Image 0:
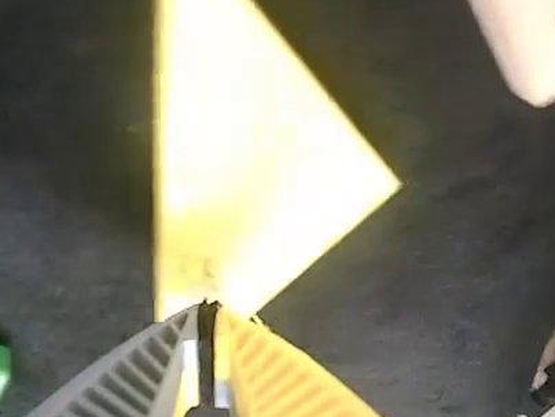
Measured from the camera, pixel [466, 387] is 0.204 metres away.
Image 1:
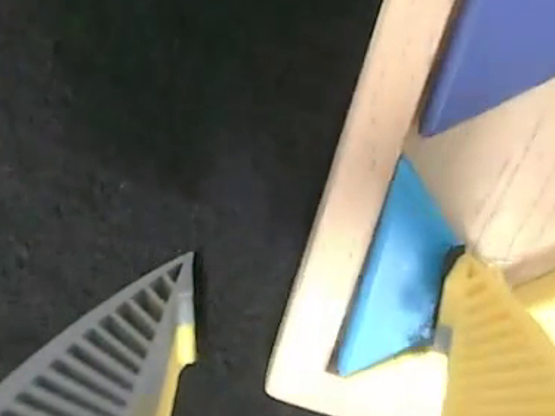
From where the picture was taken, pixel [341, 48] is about 0.117 metres away.
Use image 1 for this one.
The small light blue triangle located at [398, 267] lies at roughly 0.130 metres from the camera.
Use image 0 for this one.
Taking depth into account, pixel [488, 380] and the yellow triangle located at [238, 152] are 0.134 metres apart.
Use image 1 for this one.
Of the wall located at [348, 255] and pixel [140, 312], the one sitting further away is the wall located at [348, 255].
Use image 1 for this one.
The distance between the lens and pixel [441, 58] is 0.114 metres.
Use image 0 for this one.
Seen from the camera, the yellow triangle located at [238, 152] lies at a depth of 0.118 metres.
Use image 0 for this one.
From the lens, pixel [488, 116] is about 0.139 metres away.
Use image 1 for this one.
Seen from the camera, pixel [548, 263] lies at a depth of 0.130 metres.
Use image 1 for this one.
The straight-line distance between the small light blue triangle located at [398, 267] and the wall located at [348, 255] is 0.010 metres.
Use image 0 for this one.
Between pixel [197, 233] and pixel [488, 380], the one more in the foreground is pixel [197, 233].
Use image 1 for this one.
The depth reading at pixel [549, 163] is 0.122 metres.
